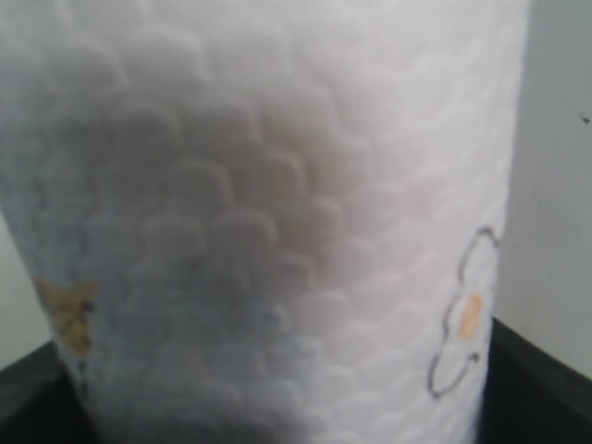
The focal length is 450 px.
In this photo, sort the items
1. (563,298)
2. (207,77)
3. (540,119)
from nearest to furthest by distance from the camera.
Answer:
(207,77), (540,119), (563,298)

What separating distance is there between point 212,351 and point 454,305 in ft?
0.109

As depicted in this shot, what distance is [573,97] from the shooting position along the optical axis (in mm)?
488

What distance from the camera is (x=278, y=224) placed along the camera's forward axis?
0.052 m

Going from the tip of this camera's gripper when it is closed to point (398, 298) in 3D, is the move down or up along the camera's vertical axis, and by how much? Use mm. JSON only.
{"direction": "up", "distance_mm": 20}

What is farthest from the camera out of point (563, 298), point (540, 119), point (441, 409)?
point (563, 298)

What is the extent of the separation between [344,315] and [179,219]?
2.3 cm

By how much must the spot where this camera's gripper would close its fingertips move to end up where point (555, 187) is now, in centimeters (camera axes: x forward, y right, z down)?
(41.7, 30.5, -4.9)

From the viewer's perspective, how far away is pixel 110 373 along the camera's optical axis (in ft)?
0.203

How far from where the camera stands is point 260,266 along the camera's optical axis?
0.178ft

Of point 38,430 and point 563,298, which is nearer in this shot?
point 38,430

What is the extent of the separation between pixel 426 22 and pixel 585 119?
0.531m

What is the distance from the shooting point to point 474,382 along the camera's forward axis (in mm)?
72

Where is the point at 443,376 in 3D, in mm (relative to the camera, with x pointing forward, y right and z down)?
(66, 22, 25)

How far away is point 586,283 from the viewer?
0.542 meters

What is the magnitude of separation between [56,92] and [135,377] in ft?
0.122

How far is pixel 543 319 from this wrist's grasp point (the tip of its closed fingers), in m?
0.610

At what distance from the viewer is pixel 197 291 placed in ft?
0.182

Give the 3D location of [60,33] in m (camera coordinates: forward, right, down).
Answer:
(0.047, -0.024, -0.017)

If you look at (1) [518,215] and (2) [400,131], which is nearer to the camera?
(2) [400,131]

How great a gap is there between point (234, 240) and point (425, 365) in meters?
0.033

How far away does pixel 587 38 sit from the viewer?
458 millimetres

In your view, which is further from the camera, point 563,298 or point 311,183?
point 563,298

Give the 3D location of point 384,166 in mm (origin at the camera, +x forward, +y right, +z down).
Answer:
(52, 10, -4)

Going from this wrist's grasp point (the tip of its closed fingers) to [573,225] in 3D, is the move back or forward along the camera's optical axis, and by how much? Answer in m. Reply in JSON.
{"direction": "forward", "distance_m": 0.413}

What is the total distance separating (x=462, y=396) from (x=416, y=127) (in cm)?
4.4

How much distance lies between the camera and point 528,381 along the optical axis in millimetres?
70
